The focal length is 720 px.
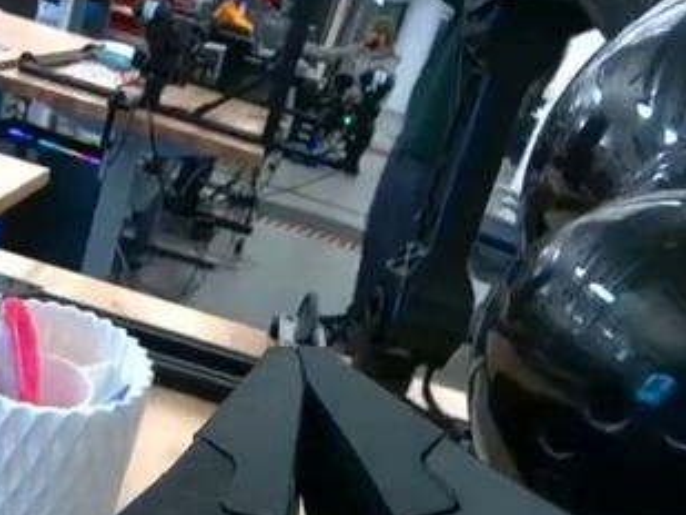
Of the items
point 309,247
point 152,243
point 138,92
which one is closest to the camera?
point 138,92

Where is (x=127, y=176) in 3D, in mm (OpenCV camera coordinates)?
(-605, -227, 1953)

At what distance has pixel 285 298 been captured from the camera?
10.027 feet

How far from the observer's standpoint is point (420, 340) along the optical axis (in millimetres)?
609

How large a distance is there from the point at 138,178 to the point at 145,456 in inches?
62.76

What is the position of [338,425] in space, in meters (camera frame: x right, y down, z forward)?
(-0.001, 0.018, 0.079)

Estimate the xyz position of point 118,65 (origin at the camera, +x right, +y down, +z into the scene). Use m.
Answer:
(-0.740, -0.634, 2.288)

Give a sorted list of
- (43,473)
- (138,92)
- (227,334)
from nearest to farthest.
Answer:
(43,473)
(227,334)
(138,92)

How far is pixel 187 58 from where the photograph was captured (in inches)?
81.30

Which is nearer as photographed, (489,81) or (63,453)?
(63,453)

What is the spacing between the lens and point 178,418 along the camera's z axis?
21.98 inches

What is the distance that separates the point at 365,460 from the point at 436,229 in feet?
1.729

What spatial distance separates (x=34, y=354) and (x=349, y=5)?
4.360 m

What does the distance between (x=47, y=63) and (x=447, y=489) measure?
2.279 metres

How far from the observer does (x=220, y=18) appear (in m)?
2.951

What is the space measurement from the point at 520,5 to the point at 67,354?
404 mm

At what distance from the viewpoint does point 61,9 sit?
3164 millimetres

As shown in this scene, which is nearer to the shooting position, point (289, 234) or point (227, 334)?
point (227, 334)

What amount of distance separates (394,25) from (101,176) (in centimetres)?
287.8

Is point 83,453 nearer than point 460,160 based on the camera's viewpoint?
Yes

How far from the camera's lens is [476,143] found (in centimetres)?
57.9

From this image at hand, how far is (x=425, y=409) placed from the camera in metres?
0.666

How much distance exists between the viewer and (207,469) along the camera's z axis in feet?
0.216
